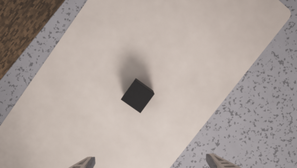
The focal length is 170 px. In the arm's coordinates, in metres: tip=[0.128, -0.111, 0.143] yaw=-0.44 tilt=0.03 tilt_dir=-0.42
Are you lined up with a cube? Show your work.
Cube: at (138, 95)
Where the gripper would land: (146, 103)
Error right in the picture ≈ -0.013 m
Error up in the picture ≈ 0.015 m
Picture right, in the arm's axes = (cos(yaw), sin(yaw)) = (cos(-0.44), sin(-0.44)) = (0.905, -0.426)
Picture up, in the arm's axes = (-sin(yaw), cos(yaw)) = (0.426, 0.905)
Move = error right × picture right + error up × picture up = -0.013 × (0.905, -0.426) + 0.015 × (0.426, 0.905) = (-0.005, 0.019) m
Target = tip + move = (0.128, -0.111) + (-0.005, 0.019) = (0.123, -0.092) m
Distance to move = √((-0.005)² + 0.019²) = 0.01965 m
Lined up (within 0.02 m)? 0.01965 < 0.02, so yes
